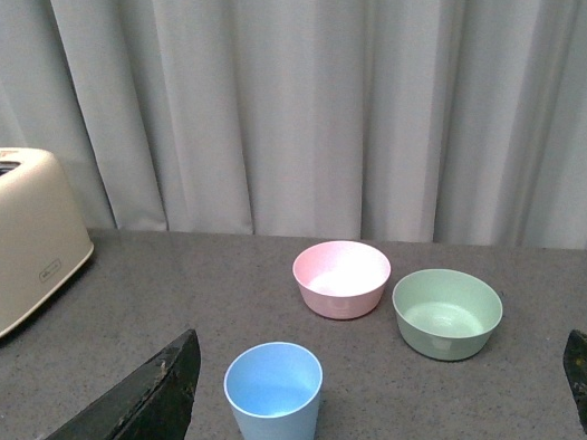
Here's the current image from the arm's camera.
To line the gripper up with the cup seen at x=272, y=382, it should move 6.6 centimetres to the left and 24.0 centimetres down.
The cup seen at x=272, y=382 lies ahead of the gripper tips, along the gripper axis, by 20.7 centimetres.
